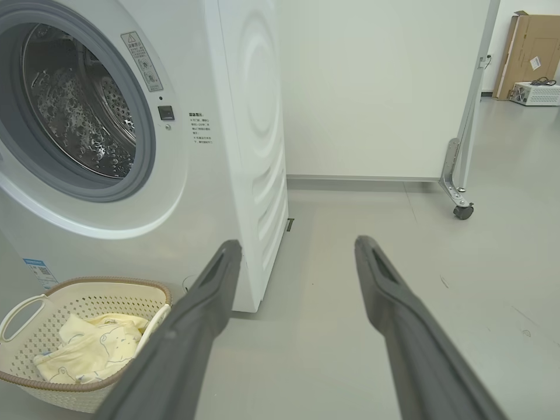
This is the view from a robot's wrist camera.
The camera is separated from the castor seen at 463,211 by 0.951 m.
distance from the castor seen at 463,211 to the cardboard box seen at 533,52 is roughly 2.476 m
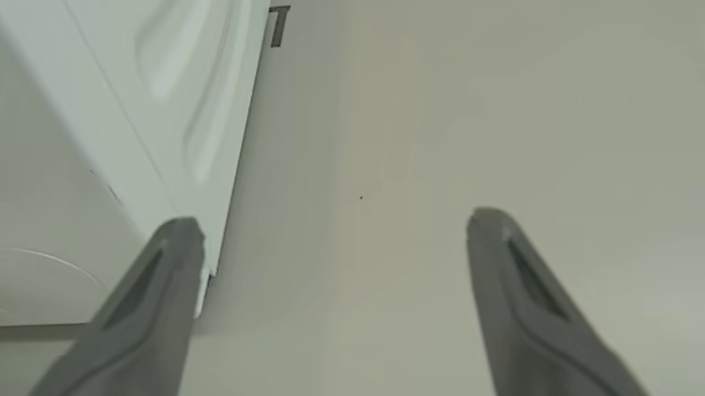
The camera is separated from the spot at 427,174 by 0.609 m.
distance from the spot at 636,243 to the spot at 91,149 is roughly 0.403 m
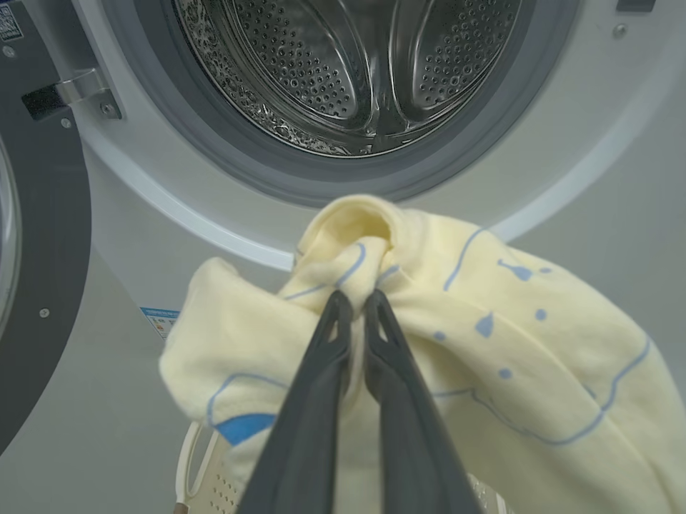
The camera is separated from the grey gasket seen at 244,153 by 0.317 m.
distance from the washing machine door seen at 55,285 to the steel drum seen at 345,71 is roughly 0.502 m
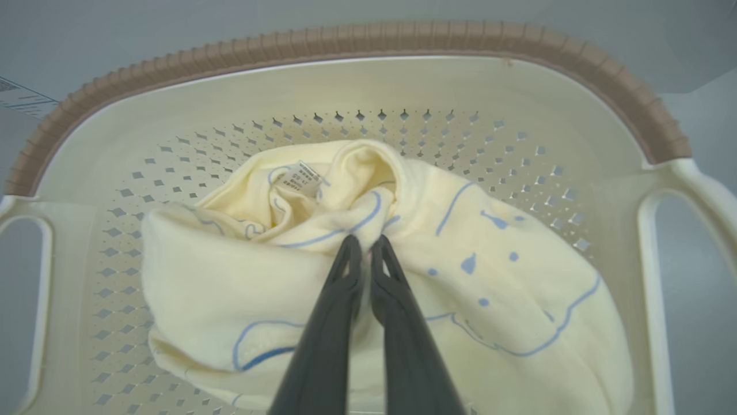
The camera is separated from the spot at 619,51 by 0.263 m.
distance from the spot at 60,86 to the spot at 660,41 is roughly 0.583 m
